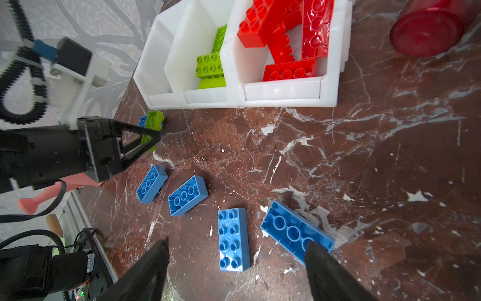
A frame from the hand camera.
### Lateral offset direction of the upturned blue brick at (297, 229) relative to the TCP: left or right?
right

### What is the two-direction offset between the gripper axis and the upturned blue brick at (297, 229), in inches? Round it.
right: 3 inches and down: 2 inches

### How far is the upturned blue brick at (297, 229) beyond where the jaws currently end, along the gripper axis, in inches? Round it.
2 inches

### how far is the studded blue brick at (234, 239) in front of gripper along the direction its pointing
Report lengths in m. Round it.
0.07 meters

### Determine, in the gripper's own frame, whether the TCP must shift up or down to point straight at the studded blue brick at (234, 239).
down

